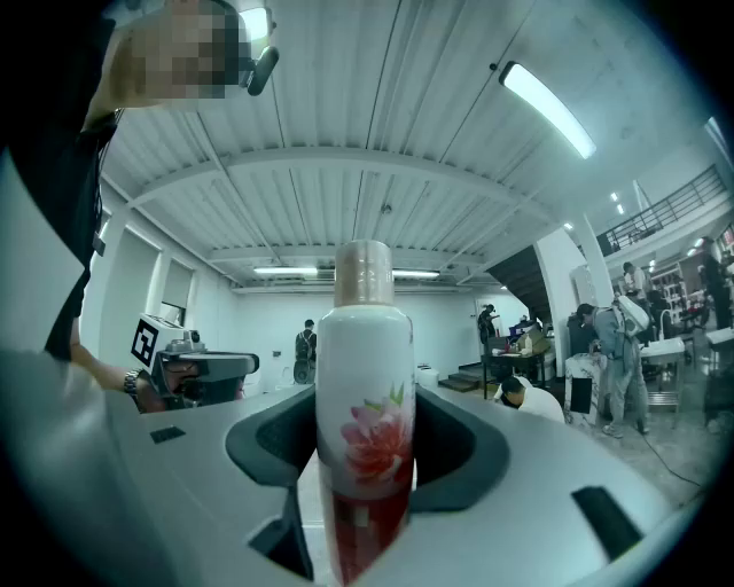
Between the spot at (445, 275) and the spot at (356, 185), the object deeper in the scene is the spot at (445, 275).
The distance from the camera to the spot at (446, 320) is 14.3 feet.
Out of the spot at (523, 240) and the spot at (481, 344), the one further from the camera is the spot at (481, 344).
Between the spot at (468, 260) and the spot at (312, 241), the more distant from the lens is the spot at (468, 260).
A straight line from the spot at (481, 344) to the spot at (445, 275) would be 7.6 feet long.
